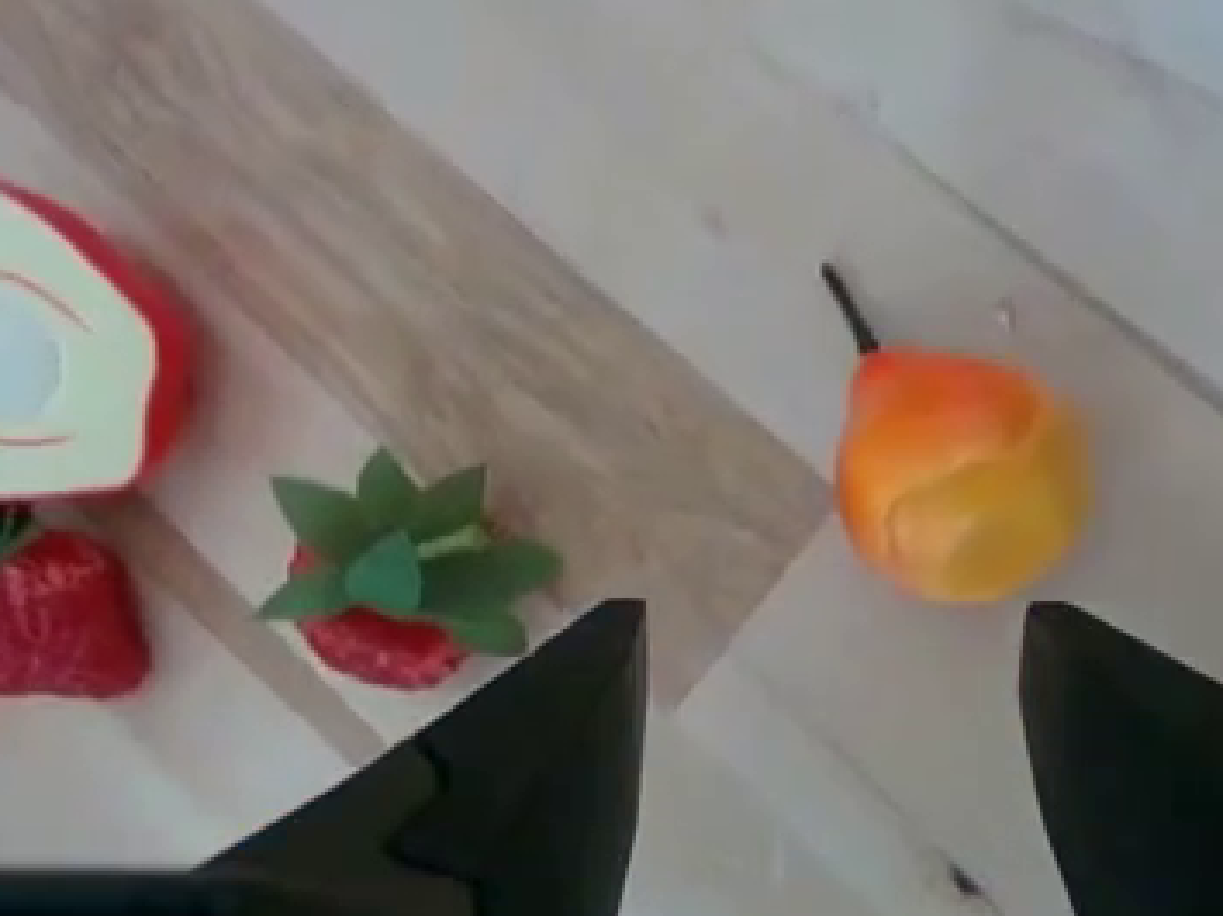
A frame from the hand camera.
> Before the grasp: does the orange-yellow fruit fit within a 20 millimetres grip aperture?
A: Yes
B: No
B: No
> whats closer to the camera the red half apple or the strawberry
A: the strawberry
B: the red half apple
A: the strawberry
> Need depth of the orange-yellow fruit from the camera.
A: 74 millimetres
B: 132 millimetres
B: 132 millimetres
